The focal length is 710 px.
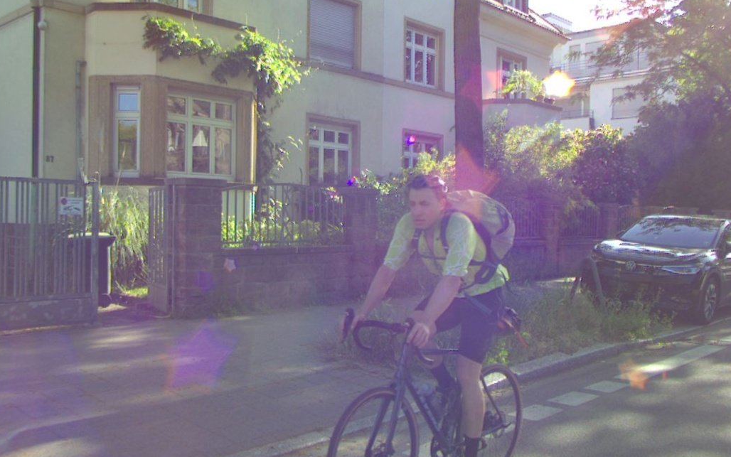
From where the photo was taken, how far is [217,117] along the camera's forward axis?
1425cm

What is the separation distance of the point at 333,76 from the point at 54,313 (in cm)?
1199

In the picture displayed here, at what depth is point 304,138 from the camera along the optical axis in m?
17.7

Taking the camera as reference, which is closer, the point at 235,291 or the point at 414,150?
the point at 235,291

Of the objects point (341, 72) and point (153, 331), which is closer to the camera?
point (153, 331)

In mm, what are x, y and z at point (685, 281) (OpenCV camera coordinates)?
(4656, 746, 11091)

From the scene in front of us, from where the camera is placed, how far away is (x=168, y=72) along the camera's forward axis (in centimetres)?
1310

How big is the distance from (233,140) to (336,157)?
15.5ft

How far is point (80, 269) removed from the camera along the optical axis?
805cm

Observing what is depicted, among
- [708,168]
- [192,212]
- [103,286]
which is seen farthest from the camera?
[708,168]

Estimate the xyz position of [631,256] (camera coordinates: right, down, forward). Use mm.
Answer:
(4061, 404, 11530)

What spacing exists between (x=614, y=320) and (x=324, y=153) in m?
12.9

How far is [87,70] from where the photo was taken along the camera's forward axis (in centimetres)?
1302

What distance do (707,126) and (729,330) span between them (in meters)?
20.3

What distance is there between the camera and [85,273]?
8104mm

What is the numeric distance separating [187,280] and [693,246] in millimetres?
7816

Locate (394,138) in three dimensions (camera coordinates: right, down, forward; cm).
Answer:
(77, -249, 2049)

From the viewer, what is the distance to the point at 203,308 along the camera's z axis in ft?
30.1

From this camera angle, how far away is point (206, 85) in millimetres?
13797

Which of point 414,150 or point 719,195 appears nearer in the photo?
point 414,150

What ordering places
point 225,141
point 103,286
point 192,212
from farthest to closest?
point 225,141
point 103,286
point 192,212

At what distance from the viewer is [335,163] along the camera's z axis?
18.9 m

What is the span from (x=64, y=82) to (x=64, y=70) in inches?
8.5
